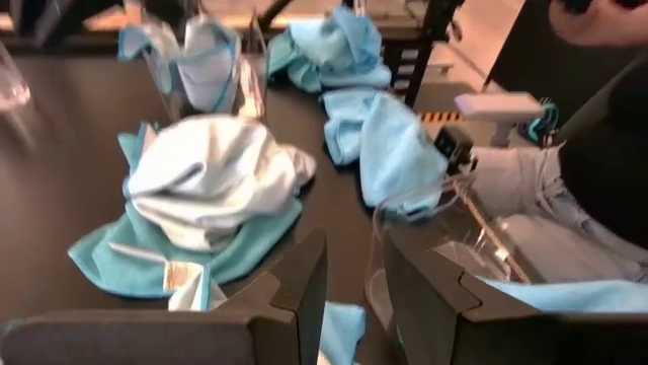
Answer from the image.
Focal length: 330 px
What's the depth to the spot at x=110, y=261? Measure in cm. 30.8
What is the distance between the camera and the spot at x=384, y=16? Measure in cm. 87.5
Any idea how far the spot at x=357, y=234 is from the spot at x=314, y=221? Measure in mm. 54
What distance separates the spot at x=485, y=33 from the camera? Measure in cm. 335.5
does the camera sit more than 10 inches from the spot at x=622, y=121 Yes.
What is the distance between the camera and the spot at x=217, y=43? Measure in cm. 44.4
